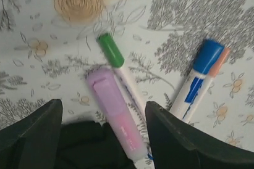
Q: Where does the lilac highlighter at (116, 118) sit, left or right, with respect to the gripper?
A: right
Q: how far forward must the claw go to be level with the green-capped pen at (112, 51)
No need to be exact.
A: approximately 3 in
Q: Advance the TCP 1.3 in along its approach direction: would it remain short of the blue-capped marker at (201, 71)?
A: yes
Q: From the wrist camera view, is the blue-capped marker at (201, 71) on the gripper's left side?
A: no
